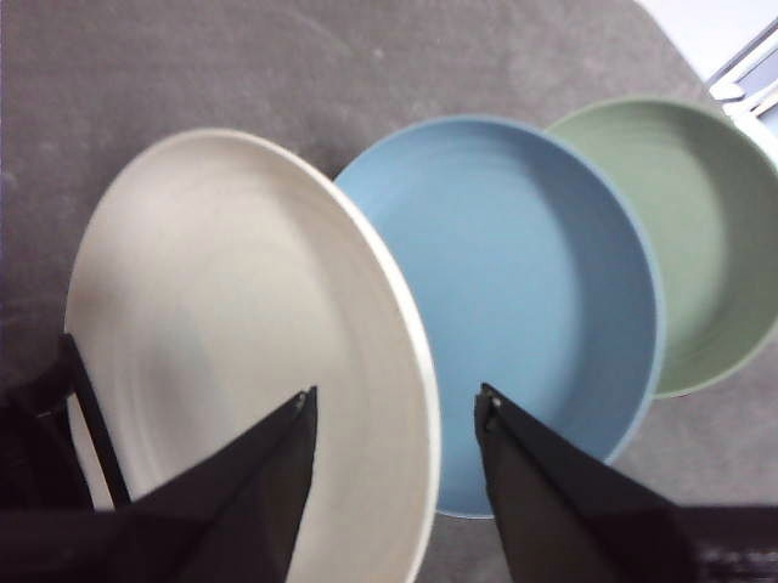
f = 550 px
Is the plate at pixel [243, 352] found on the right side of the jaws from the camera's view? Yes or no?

no

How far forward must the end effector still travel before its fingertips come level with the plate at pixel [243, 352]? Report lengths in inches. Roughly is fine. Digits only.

4

